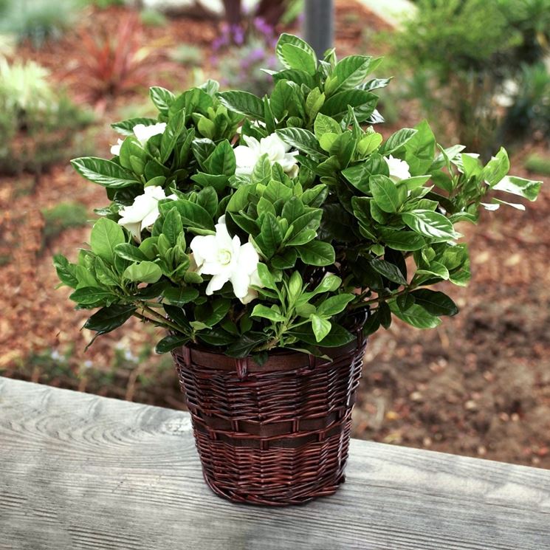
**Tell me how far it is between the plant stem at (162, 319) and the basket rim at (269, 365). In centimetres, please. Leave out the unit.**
12.0

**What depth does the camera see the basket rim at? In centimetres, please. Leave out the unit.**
111.8

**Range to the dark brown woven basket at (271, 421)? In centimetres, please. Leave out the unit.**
115.6

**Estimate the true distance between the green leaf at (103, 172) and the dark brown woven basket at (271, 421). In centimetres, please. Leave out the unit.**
30.6

